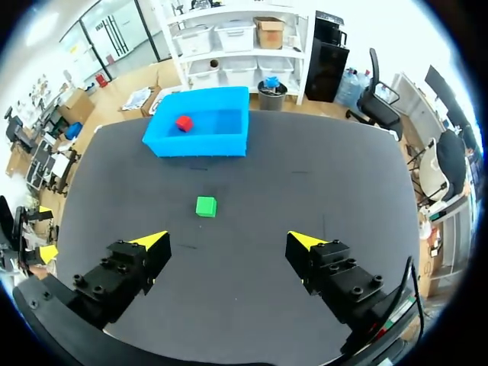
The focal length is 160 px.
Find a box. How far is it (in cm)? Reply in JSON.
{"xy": [194, 144], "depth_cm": 30.9}
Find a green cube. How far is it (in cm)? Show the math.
Position in the image: (205, 207)
Endpoints: (195, 207), (216, 207)
Span in pixels = 216 − 195 = 21 px
Real span ≈ 3.7 cm
Depth = focal length × real span / span in pixels = 160 × 3.7 / 21 = 28.2 cm
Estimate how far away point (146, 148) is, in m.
0.384
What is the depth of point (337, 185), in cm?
29.0
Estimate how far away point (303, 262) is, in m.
0.086
